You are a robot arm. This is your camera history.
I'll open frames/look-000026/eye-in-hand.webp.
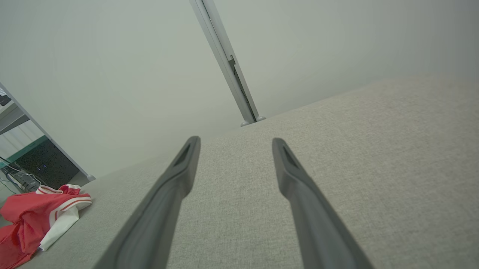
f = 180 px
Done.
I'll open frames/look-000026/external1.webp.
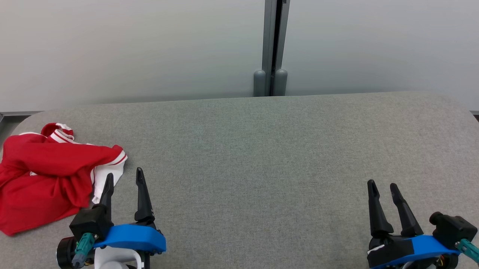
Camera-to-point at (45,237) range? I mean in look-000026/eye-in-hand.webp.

34.1 cm

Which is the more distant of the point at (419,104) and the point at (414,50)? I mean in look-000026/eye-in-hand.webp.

The point at (414,50)

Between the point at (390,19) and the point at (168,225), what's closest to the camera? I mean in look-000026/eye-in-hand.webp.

The point at (168,225)

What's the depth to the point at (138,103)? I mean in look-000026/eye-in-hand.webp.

75.6 cm

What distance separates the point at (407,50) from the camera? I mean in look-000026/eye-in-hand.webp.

55.4 cm

